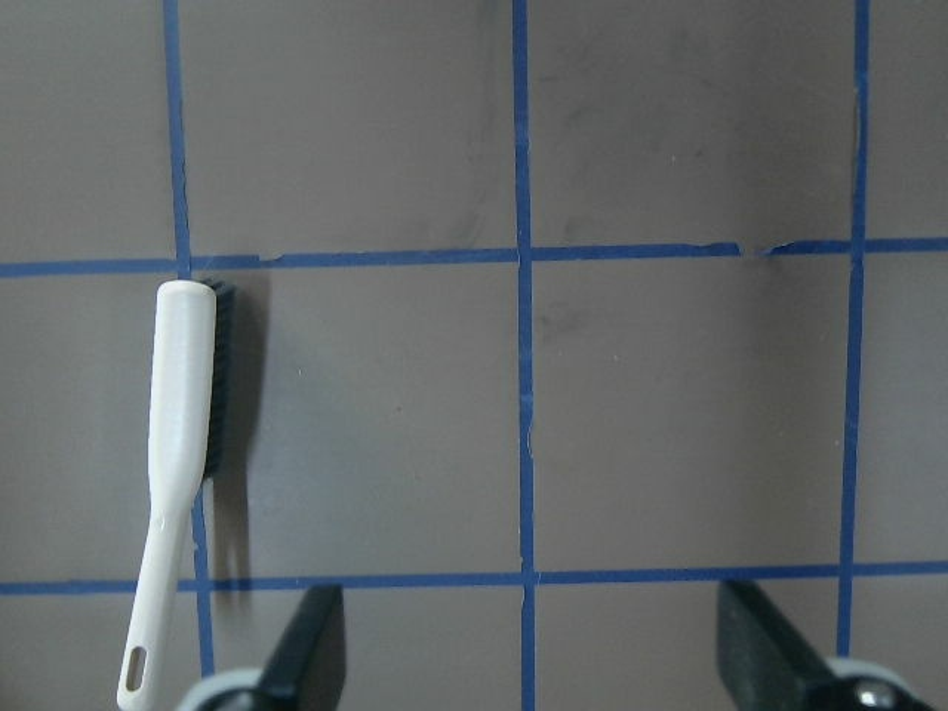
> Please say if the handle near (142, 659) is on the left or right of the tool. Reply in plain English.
To reach the handle near (142, 659), the hand has to go left.
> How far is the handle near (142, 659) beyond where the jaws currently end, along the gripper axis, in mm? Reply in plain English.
To be level with the handle near (142, 659), the gripper must still advance 273mm.
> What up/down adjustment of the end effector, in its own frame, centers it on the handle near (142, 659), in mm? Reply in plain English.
On the wrist cam picture, the handle near (142, 659) is away from where the fingers aim, vertically, by 167mm down.
